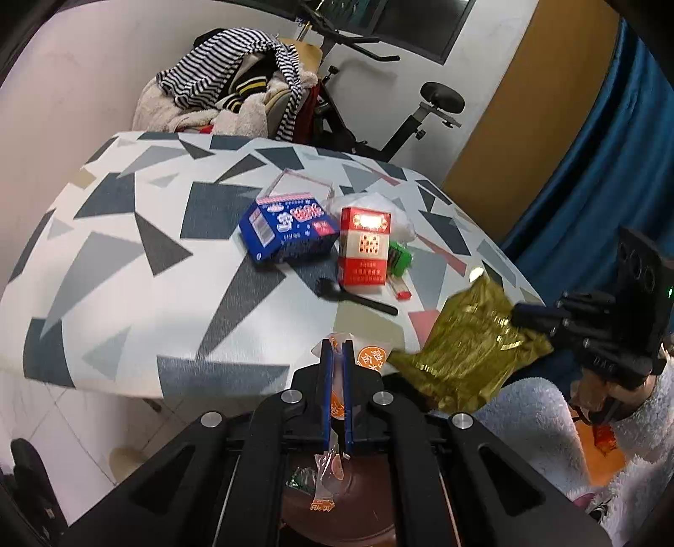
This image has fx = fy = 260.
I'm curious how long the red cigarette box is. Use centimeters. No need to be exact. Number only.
9

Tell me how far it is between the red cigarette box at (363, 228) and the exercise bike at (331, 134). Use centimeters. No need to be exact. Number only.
104

